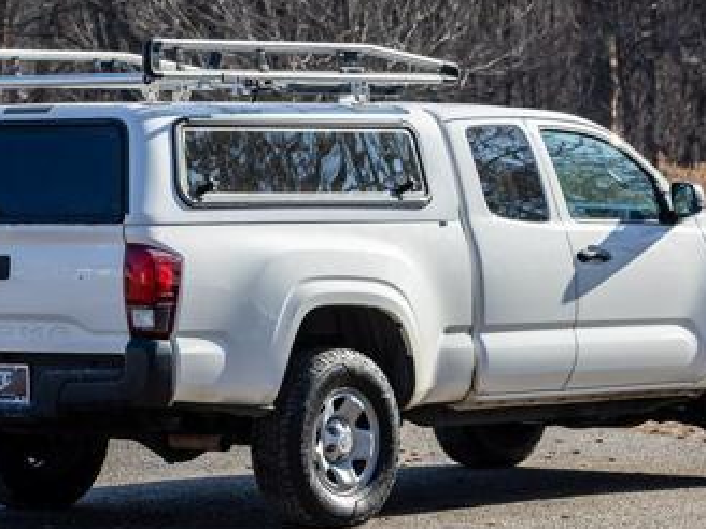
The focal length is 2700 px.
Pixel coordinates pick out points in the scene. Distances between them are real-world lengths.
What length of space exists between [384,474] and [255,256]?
47.1 inches

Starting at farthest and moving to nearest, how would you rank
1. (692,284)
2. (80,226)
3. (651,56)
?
(651,56) > (692,284) > (80,226)

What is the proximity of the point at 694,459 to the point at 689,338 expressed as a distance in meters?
1.65

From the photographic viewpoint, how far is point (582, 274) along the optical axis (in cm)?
1319

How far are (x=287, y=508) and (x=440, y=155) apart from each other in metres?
1.97

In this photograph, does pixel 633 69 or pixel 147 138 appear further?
pixel 633 69

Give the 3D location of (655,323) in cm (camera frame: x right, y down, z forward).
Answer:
(151, 29, 1350)

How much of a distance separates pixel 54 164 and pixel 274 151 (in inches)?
39.3

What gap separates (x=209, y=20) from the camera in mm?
35719

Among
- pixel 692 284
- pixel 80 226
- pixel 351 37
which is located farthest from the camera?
pixel 351 37

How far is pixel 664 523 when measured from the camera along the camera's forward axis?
12.1 metres

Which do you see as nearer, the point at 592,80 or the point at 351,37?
the point at 351,37

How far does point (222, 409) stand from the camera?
11.6 metres

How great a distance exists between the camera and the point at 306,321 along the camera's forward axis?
12085 mm

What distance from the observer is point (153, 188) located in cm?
1145

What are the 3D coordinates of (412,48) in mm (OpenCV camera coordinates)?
(767, -2802, 34968)

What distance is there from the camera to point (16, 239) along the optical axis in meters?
11.6

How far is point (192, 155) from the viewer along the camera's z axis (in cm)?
1179

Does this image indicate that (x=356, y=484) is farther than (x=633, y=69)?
No

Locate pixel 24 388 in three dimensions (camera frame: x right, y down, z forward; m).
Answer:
(-1.40, 0.53, 11.54)

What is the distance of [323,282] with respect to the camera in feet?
38.9

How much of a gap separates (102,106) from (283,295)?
115cm

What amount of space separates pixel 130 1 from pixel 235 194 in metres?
26.7
